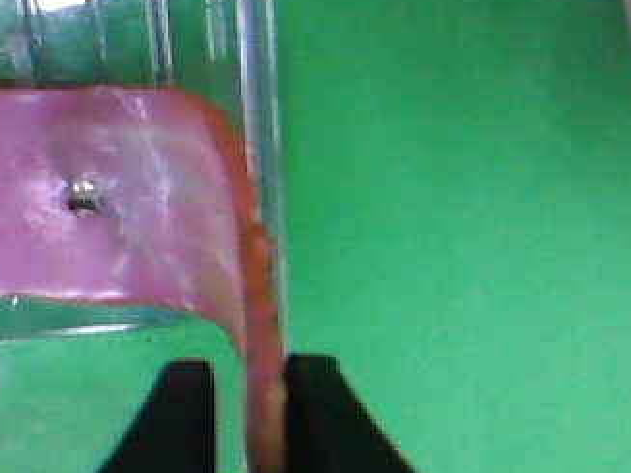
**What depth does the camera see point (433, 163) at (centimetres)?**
Approximately 18.5 cm

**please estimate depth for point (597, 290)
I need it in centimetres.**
Approximately 20.1 cm

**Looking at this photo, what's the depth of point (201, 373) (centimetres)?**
Approximately 11.2 cm

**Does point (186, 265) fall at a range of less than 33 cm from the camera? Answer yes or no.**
Yes

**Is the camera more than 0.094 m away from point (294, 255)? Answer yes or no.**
Yes

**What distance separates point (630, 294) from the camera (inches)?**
Approximately 7.9 in

